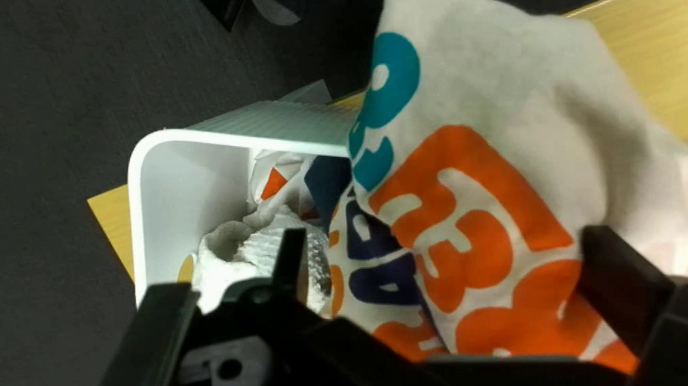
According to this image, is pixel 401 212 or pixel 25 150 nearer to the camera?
pixel 401 212

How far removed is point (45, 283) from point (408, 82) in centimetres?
170.8

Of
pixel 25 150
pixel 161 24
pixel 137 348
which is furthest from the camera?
pixel 25 150

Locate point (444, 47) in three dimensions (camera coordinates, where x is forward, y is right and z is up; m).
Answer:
(0.162, 0.033, 0.047)

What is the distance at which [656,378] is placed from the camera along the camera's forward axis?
7.9cm

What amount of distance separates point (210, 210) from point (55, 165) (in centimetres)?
127.0

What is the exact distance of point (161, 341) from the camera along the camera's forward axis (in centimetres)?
9.9

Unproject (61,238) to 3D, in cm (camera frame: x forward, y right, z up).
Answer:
(149.4, -82.9, -13.4)

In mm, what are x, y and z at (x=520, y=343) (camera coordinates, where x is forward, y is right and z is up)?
(151, 54, -46)

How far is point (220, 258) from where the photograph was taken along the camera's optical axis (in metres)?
0.33

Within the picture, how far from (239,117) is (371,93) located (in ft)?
0.50

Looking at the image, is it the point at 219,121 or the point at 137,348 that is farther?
the point at 219,121

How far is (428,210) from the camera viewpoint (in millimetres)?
165

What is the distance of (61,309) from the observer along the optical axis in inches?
62.33

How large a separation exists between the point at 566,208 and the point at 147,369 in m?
0.12

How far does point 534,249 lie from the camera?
147 millimetres

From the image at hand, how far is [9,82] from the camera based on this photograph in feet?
4.42

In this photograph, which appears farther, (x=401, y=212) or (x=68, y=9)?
(x=68, y=9)

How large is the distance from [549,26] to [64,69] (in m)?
1.42

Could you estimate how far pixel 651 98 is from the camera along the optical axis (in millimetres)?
352

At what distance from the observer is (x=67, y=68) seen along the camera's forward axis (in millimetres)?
1309

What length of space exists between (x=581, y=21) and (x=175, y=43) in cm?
122.8

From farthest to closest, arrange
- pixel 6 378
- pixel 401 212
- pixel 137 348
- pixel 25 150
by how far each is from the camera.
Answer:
1. pixel 6 378
2. pixel 25 150
3. pixel 401 212
4. pixel 137 348
